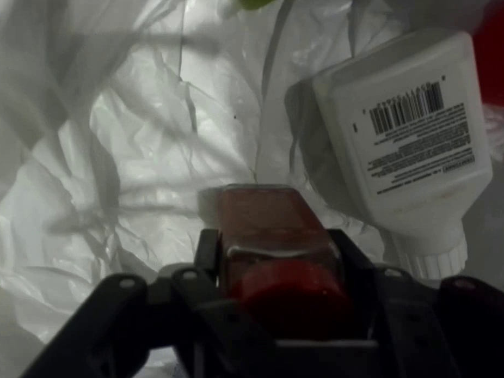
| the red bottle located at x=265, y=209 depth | 0.175 m. |
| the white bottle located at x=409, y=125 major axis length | 0.090 m. |
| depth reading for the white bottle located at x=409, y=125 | 0.163 m. |
